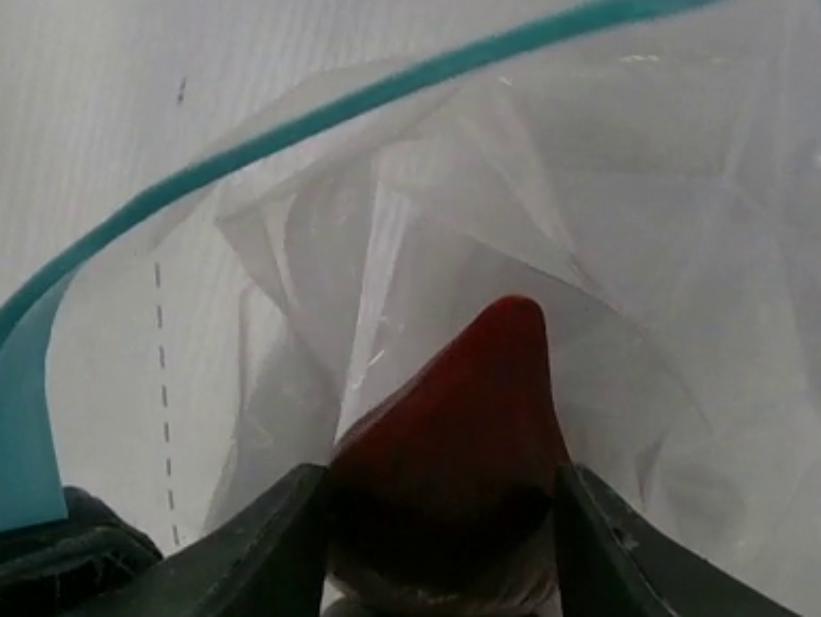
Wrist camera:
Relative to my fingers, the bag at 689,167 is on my right.
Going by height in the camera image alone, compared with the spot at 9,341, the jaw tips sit lower.
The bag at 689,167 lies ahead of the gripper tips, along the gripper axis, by 5.3 cm.
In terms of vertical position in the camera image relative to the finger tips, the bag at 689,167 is further up.
